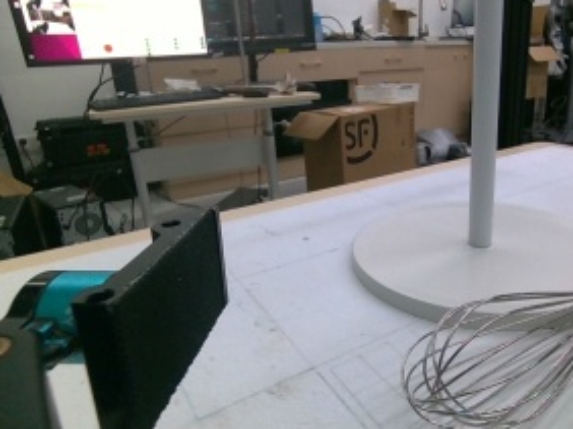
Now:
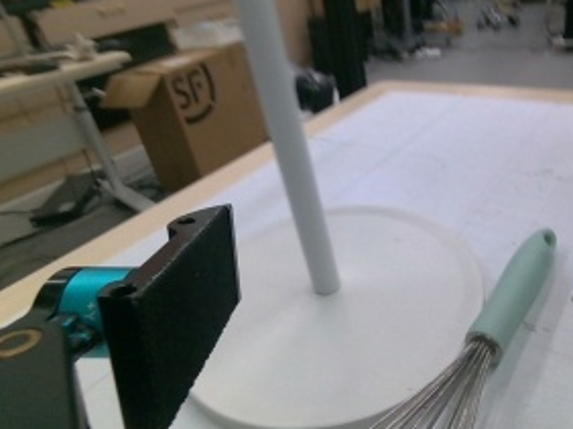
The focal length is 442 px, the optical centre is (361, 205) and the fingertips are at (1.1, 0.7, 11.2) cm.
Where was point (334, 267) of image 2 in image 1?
[490, 232]
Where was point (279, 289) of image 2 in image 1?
[437, 238]
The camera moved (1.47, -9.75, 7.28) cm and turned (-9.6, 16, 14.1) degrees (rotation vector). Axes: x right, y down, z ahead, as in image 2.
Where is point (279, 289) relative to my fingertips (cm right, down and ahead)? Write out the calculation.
In image 1: (437, 238)
Lens distortion: small
Corrected for the turn = (437, 238) rotated by (9.6, -16, -14.1) degrees = (310, 160)
Disparity in y = 160 − 289 = -129 px
Pixels from centre = 160 − 205 = -45 px
Depth = (focal length × move down − pixels from centre × move ahead) ÷ disparity = (442 × (-9.75) − (-45) × 7.28) ÷ (-129) = (-4309.5 − (-327.6)) ÷ (-129) = -3981.9 ÷ (-129) = 30.9 cm
Right of the camera = (x − centre x) × depth ÷ focal length = (279 − 361) × 30.9 ÷ 442 = -5.7 cm
Down from the camera = (y − centre y) × depth ÷ focal length = (289 − 205) × 30.9 ÷ 442 = 5.9 cm
From the fingertips = (right, down, depth) − fingertips = (-5.7, 5.9, 30.9) − (1.1, 0.7, 11.2) = (-6.8, 5.2, 19.7) cm
If I closed now, would that point be between the fingertips? no
